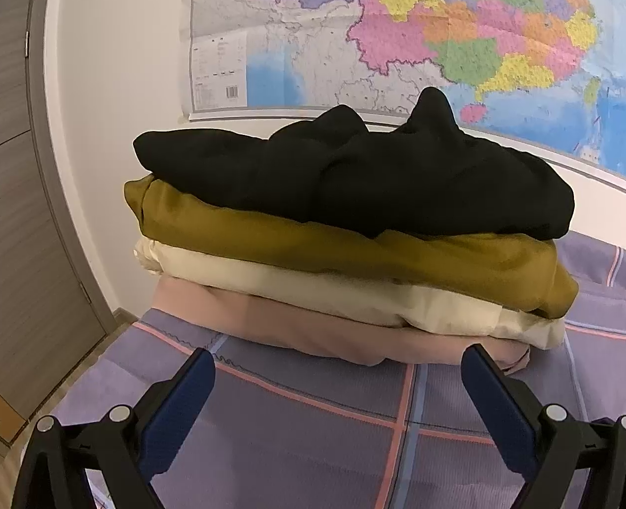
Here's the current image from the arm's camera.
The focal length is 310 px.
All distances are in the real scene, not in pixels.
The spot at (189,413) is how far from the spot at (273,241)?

6 inches

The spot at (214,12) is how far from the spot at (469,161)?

20 inches

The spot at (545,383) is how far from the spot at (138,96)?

33 inches

